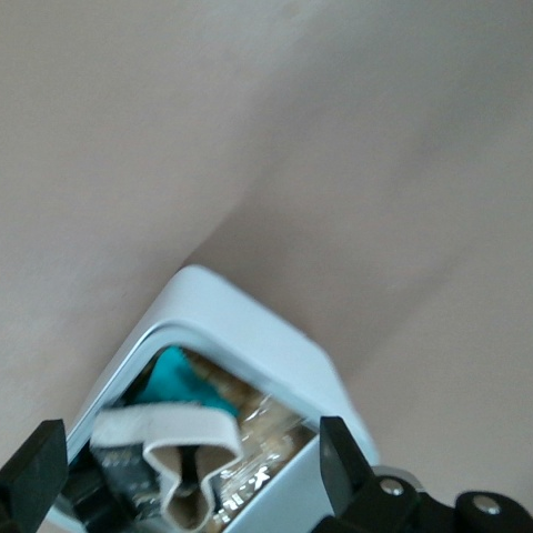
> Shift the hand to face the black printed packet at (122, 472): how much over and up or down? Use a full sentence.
To line the gripper up with the black printed packet at (122, 472), it should move 4.7 centimeters left and 7.2 centimeters down.
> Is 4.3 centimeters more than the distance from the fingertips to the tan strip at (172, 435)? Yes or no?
no
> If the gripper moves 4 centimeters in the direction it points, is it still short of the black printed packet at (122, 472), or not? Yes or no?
yes
